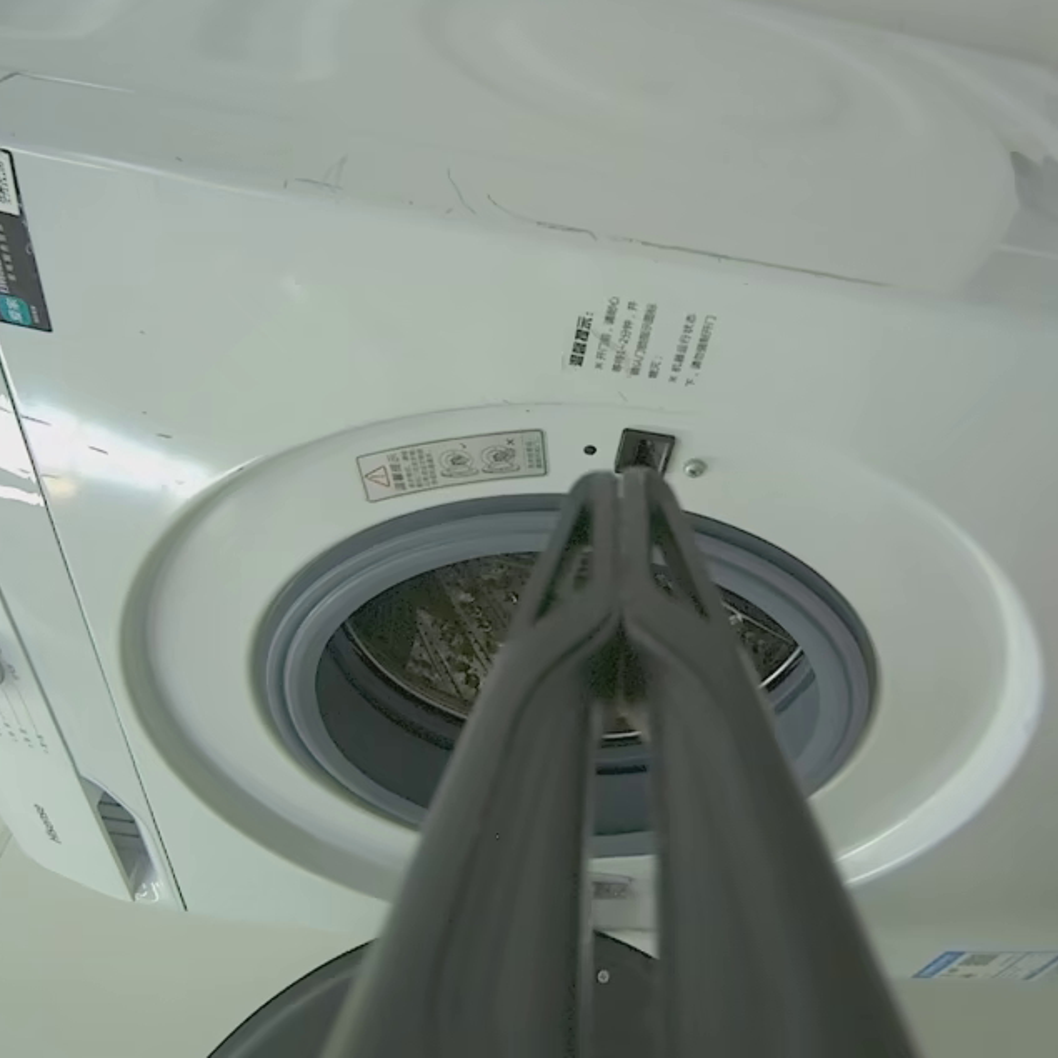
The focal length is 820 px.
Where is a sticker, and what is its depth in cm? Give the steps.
Position in the image: (492, 455)
Endpoints: (360, 477), (543, 450)
Span in pixels = √((543 - 360)² + (477 - 450)²) = 185 px
Real span ≈ 8.0 cm
Distance = focal length × real span / span in pixels = 820 × 8.0 / 185 = 35.5 cm
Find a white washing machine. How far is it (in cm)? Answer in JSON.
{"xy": [255, 227], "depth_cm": 25.9}
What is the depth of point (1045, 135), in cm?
49.9
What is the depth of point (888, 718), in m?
0.465
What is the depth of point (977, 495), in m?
0.327
